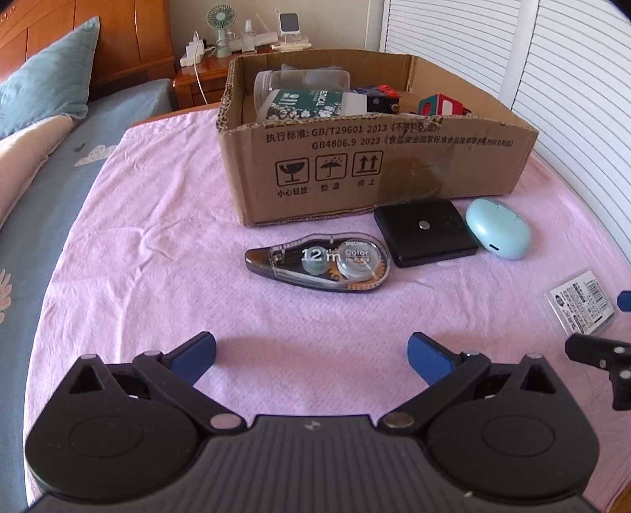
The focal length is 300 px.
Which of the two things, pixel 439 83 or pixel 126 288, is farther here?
pixel 439 83

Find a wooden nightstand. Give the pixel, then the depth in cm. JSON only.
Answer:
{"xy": [187, 77], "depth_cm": 65.9}

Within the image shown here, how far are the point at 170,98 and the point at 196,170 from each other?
0.679m

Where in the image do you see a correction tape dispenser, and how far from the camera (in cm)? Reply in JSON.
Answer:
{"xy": [319, 263], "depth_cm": 17.1}

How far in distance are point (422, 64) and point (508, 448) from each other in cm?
42.7

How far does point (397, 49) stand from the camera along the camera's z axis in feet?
2.945

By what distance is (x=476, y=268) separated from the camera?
183 mm

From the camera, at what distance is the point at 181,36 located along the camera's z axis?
763mm

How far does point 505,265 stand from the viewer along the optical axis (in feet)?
0.604

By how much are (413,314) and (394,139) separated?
0.107m

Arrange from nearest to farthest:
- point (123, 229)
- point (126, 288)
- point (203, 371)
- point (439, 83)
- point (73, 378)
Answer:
1. point (73, 378)
2. point (203, 371)
3. point (126, 288)
4. point (123, 229)
5. point (439, 83)

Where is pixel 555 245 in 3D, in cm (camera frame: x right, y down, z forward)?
(22.2, -1.8, 19.9)

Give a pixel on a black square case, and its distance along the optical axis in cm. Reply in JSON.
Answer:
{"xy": [423, 231], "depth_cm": 19.1}

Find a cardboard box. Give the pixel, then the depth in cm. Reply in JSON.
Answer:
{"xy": [378, 158], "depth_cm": 17.5}

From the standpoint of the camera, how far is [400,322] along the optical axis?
15.9cm

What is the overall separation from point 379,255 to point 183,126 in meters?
0.294

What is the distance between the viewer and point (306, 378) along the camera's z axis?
14.0 centimetres

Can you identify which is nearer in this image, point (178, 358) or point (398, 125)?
point (178, 358)

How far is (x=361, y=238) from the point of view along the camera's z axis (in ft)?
0.595

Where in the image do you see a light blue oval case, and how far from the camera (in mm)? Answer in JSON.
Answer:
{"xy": [499, 228], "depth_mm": 181}

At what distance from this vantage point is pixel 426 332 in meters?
0.155

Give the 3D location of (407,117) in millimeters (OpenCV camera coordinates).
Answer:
(59, -90, 156)

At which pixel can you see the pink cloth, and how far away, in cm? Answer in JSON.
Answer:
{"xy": [158, 237], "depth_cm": 19.7}
